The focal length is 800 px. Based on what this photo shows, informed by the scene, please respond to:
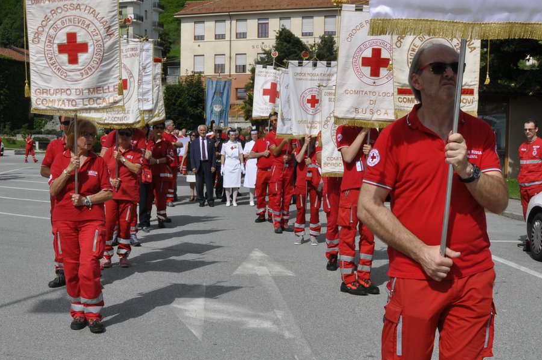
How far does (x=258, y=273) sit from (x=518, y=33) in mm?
6220

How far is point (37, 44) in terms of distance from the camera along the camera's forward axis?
748cm

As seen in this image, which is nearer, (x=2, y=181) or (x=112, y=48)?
(x=112, y=48)

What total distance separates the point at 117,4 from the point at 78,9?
0.37 m

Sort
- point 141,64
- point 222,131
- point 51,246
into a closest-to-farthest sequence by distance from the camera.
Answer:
point 51,246, point 141,64, point 222,131

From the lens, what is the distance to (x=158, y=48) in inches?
916

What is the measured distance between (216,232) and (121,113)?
292cm

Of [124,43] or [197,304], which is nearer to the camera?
[197,304]

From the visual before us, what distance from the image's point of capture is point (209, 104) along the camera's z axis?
2889cm

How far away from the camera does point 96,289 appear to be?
261 inches

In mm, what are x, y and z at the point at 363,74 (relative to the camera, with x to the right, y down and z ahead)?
(1039, -1190, 9149)

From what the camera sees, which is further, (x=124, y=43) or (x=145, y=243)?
(x=124, y=43)

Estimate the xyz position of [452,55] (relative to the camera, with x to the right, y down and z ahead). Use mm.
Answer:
(846, -578, 3809)

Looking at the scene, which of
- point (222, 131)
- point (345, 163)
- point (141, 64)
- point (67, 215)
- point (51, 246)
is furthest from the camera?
point (222, 131)

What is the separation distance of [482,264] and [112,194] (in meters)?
4.10

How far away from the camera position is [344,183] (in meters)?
8.75

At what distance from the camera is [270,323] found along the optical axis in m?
7.07

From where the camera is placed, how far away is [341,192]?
9415 mm

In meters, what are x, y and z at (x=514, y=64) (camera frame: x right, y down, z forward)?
(8.17, -3.88, 27.55)

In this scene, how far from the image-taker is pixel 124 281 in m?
9.07

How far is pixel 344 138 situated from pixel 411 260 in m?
5.18

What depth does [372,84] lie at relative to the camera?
907cm

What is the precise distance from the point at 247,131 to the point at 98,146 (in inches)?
926
